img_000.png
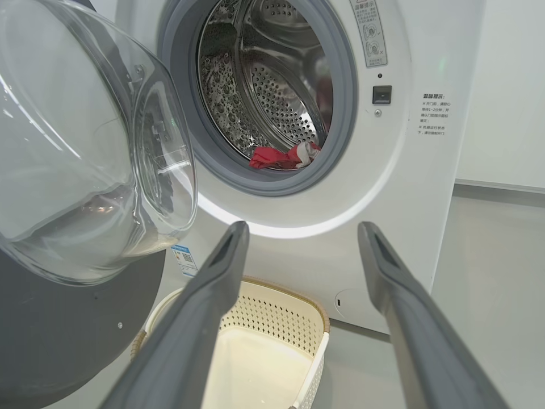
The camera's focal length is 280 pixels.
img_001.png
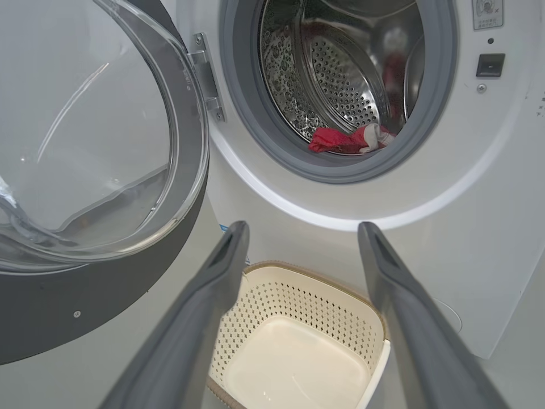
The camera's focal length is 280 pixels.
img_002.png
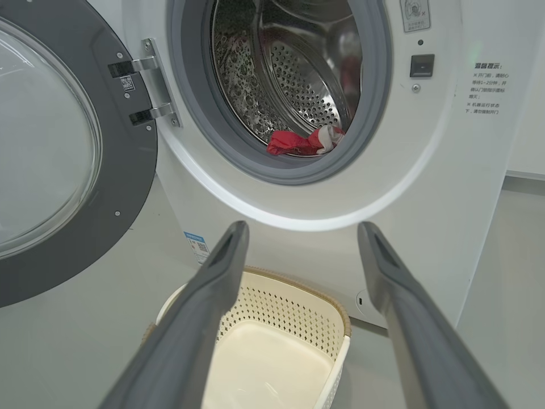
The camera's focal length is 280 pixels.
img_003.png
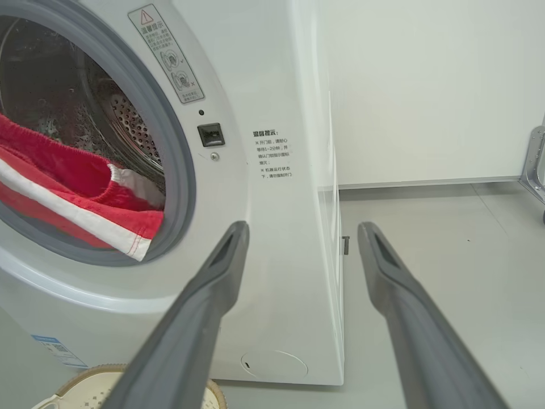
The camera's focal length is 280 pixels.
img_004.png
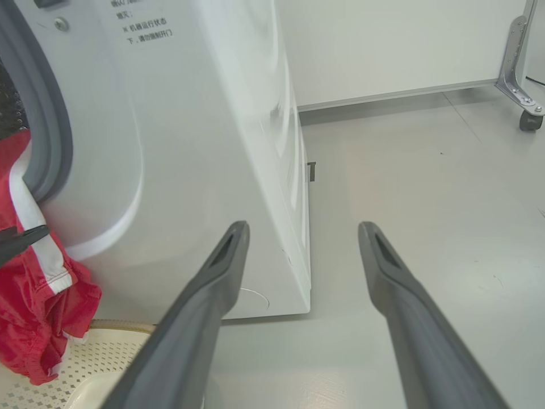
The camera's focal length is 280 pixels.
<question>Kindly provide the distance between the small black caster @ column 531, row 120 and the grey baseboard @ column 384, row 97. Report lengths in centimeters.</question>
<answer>34.9 centimeters</answer>
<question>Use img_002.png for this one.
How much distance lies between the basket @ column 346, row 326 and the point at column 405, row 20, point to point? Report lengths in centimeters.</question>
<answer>35.1 centimeters</answer>
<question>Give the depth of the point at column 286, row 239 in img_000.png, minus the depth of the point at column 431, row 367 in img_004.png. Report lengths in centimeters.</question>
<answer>40.9 centimeters</answer>
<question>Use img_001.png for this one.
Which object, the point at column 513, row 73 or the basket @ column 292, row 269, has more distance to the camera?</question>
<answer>the basket @ column 292, row 269</answer>
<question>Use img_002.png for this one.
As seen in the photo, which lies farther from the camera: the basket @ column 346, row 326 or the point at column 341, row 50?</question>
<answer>the point at column 341, row 50</answer>
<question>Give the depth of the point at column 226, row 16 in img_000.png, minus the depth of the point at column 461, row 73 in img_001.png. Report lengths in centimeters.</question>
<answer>34.8 centimeters</answer>
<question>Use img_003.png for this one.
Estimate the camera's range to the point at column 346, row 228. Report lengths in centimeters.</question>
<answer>80.8 centimeters</answer>
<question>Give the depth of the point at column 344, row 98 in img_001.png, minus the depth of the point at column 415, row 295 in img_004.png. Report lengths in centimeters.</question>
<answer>58.5 centimeters</answer>
